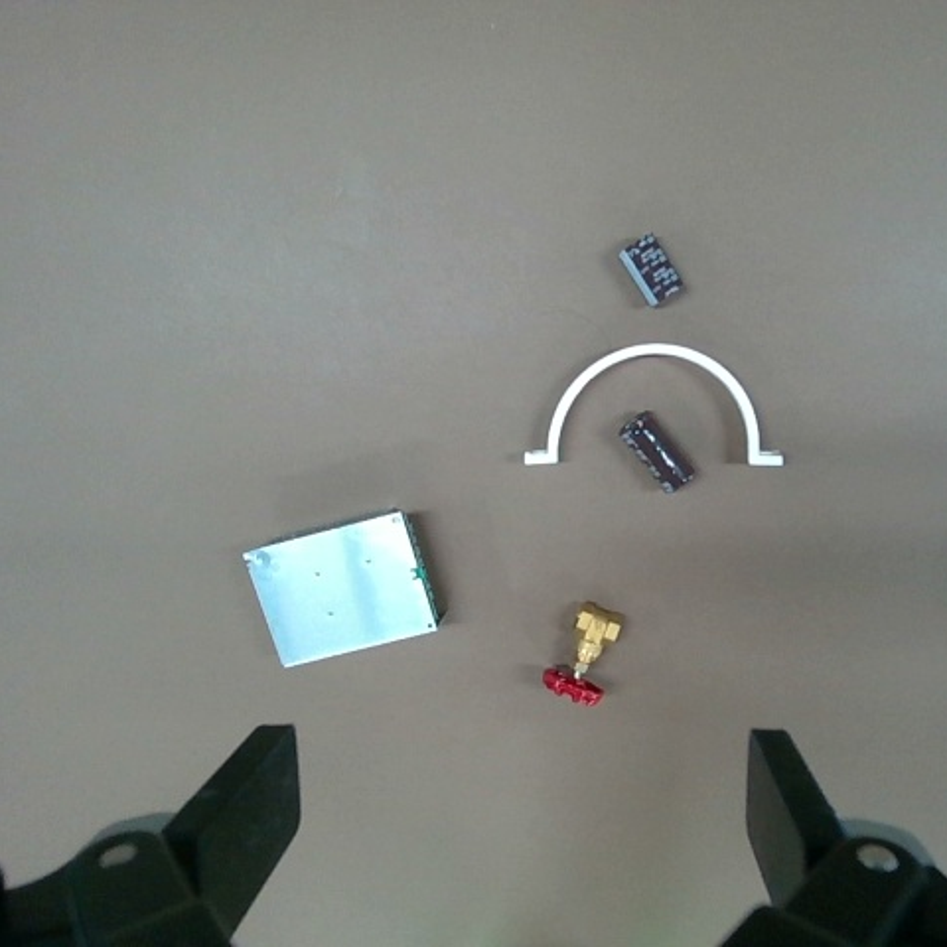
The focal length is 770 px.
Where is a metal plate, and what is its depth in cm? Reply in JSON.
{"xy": [342, 590], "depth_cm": 59.3}
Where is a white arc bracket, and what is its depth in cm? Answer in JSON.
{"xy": [654, 350], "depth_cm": 57.8}
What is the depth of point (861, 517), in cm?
61.5
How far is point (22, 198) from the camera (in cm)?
58.2
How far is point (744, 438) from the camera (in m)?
0.61
